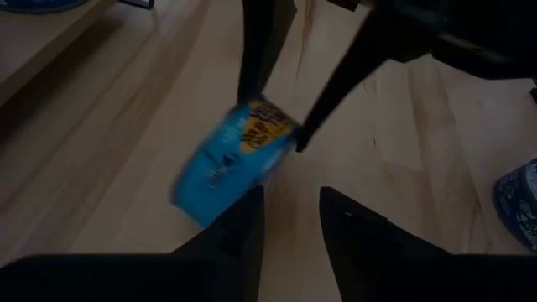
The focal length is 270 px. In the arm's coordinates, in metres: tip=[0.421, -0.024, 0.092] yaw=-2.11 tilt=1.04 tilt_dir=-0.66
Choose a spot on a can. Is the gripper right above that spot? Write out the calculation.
Can: pixel (226, 168)
Spot straight below the gripper: (259, 265)
Error right in the image ≈ -0.029 m
Error up in the image ≈ 0.017 m
Image right, in the arm's axes = (cos(yaw), sin(yaw)) = (cos(-2.11), sin(-2.11)) = (-0.513, -0.858)
Image up, in the arm's axes = (-sin(yaw), cos(yaw)) = (0.858, -0.513)
Move = error right × image right + error up × image up = -0.029 × (-0.513, -0.858) + 0.017 × (0.858, -0.513) = (0.029, 0.016) m
New position = tip + move = (0.421, -0.024) + (0.029, 0.016) = (0.450, -0.008) m
Length of the move = √(0.029² + 0.016²) = 0.033 m
Lined up (within 0.02 m)? 0.033 ≥ 0.02, so no
